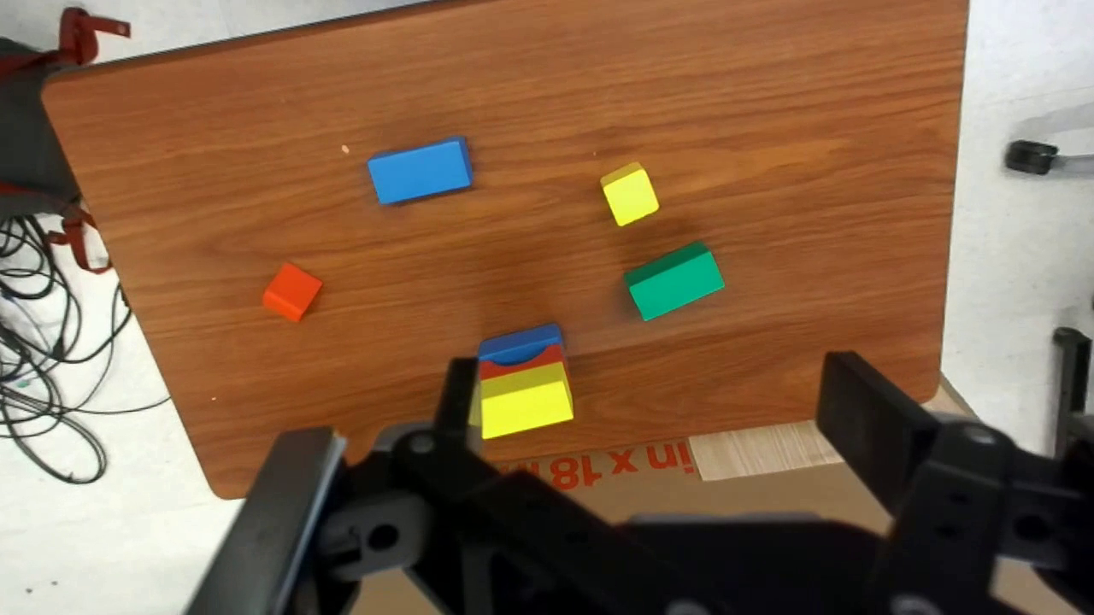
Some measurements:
(1) Estimate the camera's range to the yellow block at pixel column 628, row 189. Report lengths in inches.
Solution: 15.7
(2) Does the yellow block at pixel column 628, row 189 surpass 0.5 inches in width? Reply YES or NO.
Solution: YES
